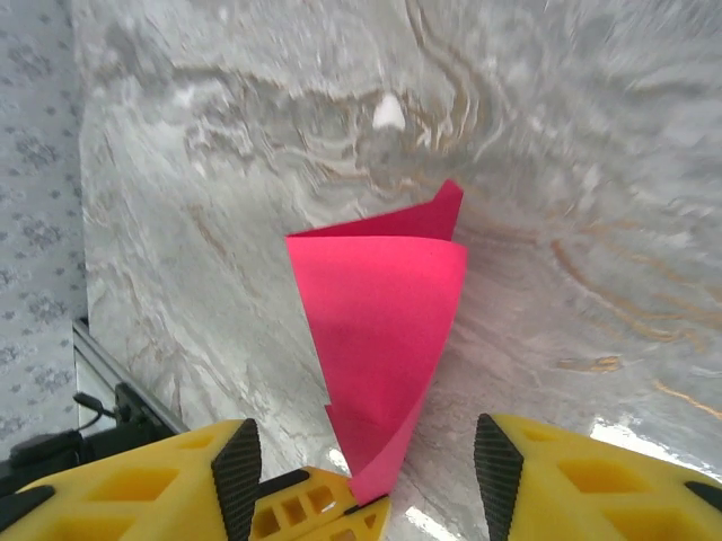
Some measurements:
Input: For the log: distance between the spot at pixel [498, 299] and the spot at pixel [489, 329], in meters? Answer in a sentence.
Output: The estimated distance from the spot at pixel [489, 329] to the spot at pixel [498, 299] is 0.015 meters.
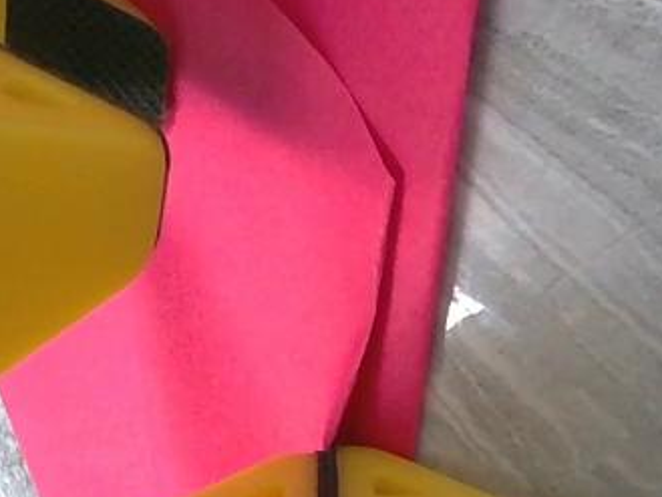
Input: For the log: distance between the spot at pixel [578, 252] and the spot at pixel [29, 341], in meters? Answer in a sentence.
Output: The estimated distance from the spot at pixel [29, 341] to the spot at pixel [578, 252] is 0.051 meters.
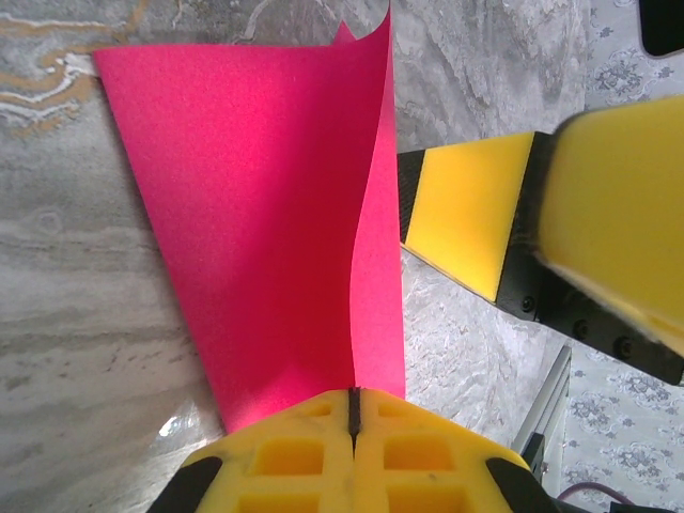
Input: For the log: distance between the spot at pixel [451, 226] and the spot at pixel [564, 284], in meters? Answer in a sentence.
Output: The estimated distance from the spot at pixel [564, 284] to the spot at pixel [451, 226] is 0.044 meters.
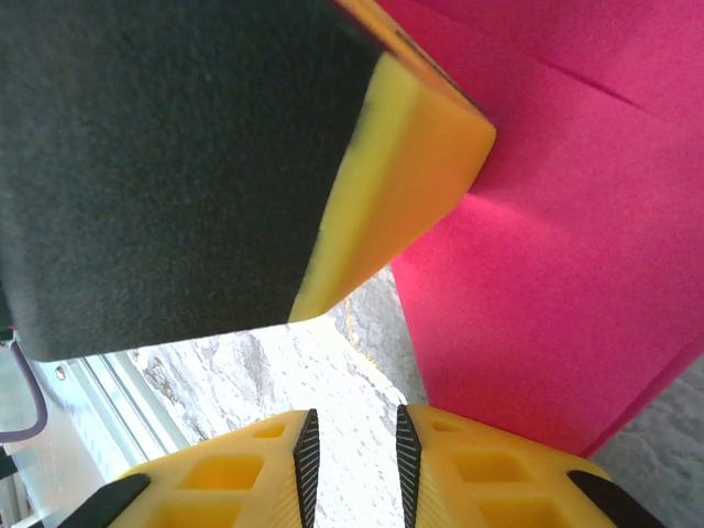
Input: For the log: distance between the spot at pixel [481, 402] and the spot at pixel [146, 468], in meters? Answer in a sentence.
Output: The estimated distance from the spot at pixel [146, 468] to the spot at pixel [481, 402] is 0.061 meters.
